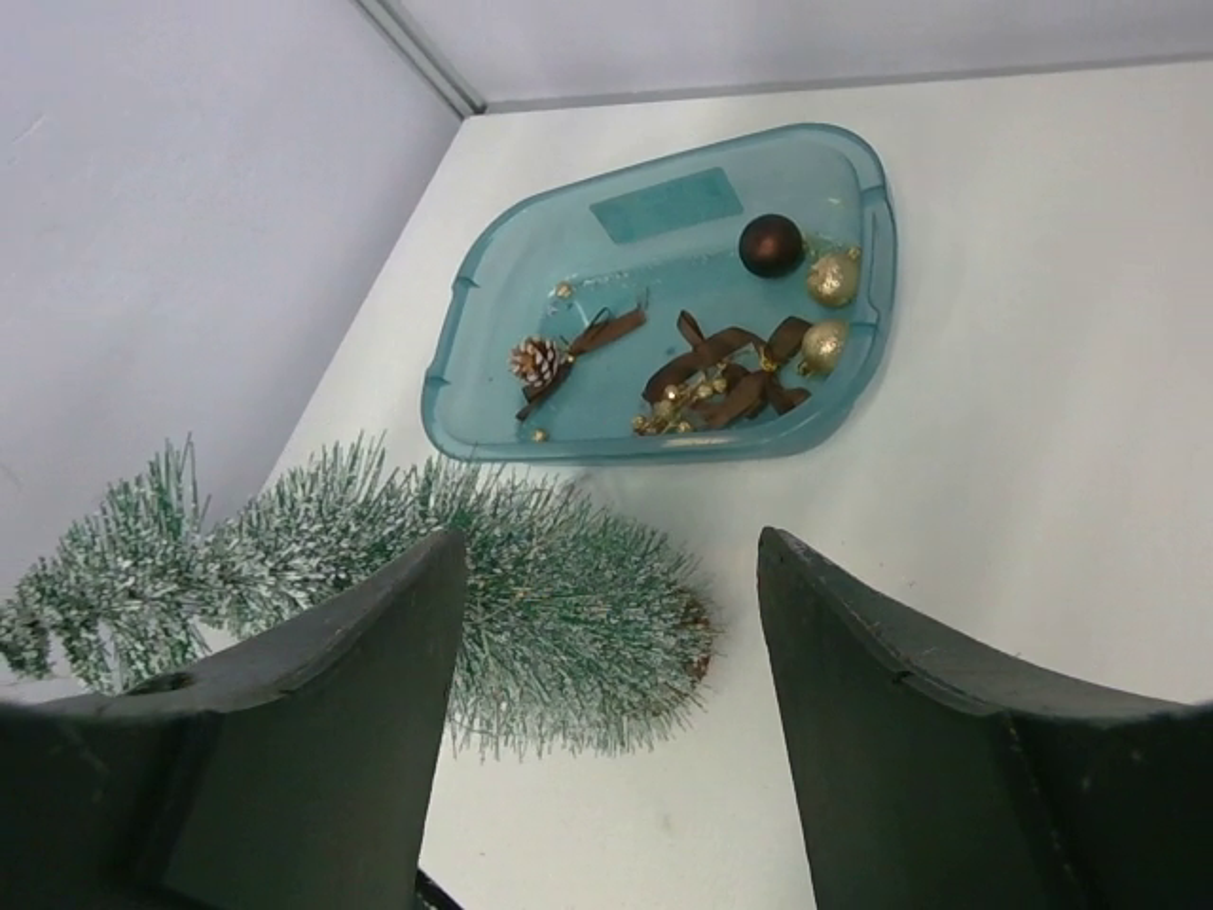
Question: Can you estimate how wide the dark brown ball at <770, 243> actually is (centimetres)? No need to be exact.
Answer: 5cm

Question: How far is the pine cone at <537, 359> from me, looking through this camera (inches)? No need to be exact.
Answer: 25in

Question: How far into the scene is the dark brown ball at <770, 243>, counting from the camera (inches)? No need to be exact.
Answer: 22in

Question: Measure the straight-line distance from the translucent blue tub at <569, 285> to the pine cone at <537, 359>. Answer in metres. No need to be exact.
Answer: 0.10m

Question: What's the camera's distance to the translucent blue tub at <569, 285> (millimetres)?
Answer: 693mm

